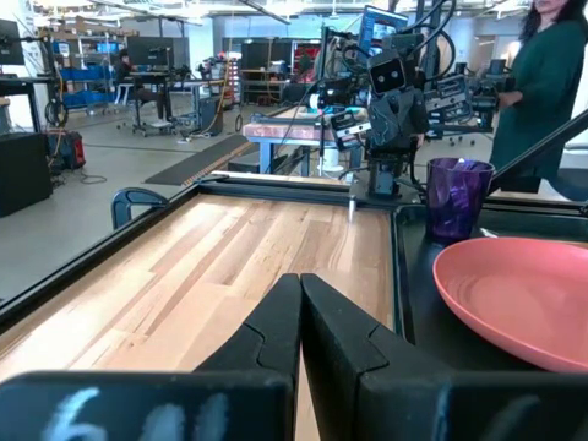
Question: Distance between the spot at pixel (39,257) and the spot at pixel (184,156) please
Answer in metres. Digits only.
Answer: 2.5

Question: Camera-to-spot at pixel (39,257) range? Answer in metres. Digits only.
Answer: 2.3

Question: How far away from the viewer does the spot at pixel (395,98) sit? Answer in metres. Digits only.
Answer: 0.6

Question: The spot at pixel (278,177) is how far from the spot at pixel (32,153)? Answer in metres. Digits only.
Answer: 3.1

